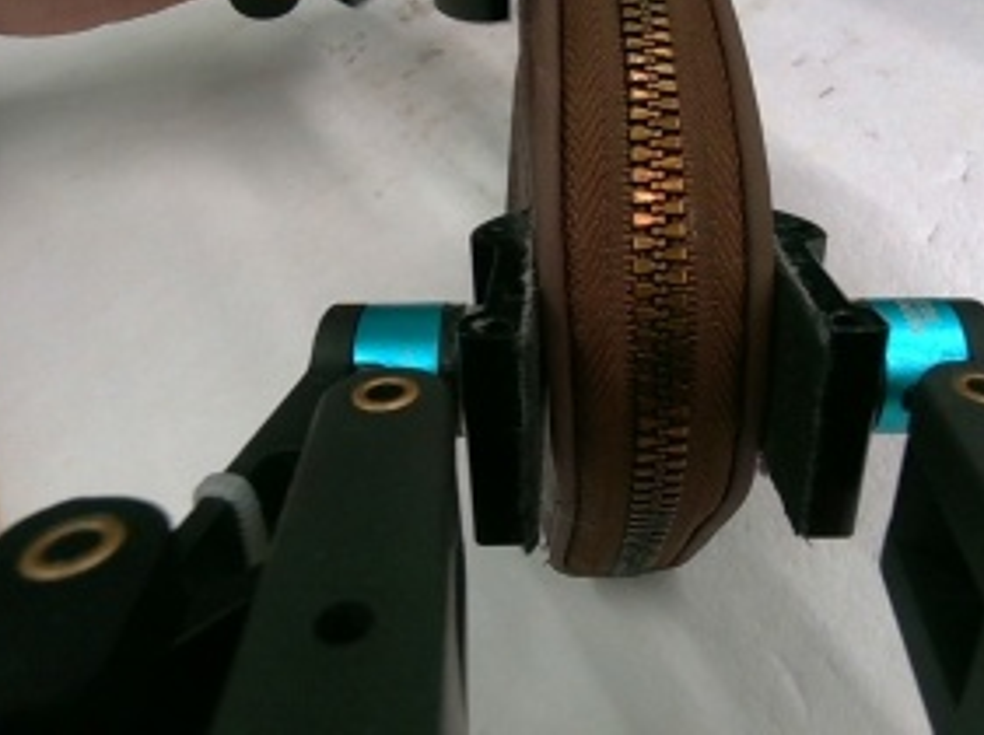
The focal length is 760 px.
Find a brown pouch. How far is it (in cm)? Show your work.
Location: (639, 159)
Endpoints: (536, 238), (770, 223)
Span in the image = sqrt((770 - 536)^2 + (238 - 223)^2) = 234 px
Real span ≈ 2.8 cm
Depth = focal length * real span / span in the image = 760 * 2.8 / 234 = 9.1 cm
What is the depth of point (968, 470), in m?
0.064
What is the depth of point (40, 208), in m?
0.257
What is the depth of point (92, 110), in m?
0.286
